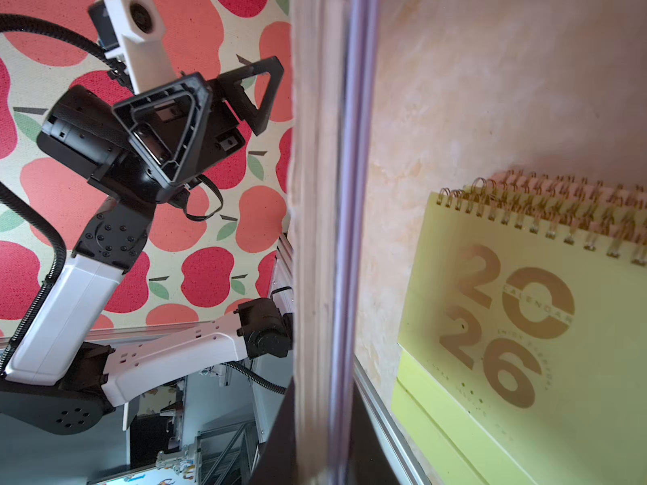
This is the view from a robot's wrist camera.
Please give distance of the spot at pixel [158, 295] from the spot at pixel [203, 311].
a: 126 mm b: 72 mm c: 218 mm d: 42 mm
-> a
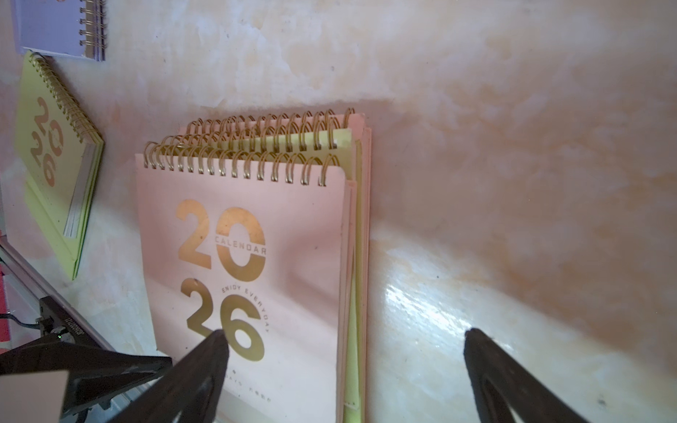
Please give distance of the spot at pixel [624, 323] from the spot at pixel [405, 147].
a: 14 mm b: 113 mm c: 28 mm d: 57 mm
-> b
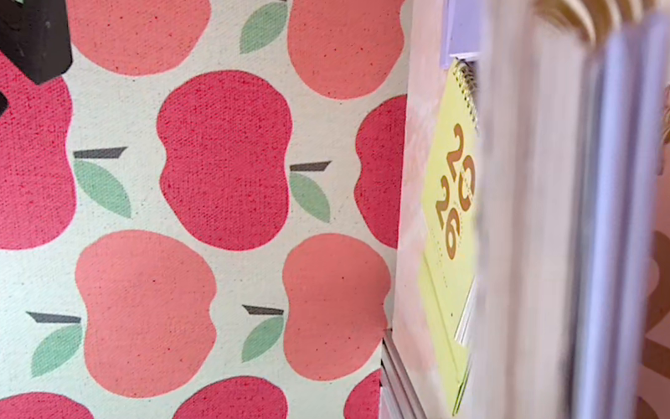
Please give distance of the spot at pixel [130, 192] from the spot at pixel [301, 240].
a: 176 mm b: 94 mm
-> a
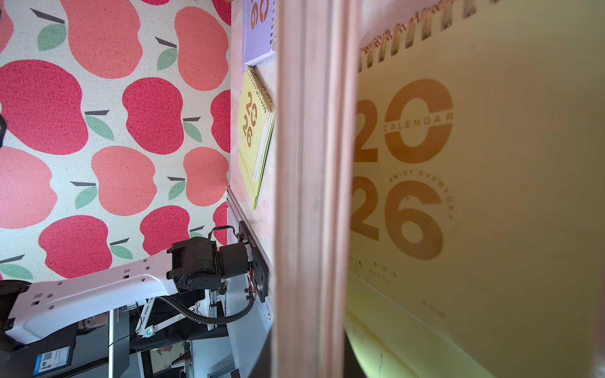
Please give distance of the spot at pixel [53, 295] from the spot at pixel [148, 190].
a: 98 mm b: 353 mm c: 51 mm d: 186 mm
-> b
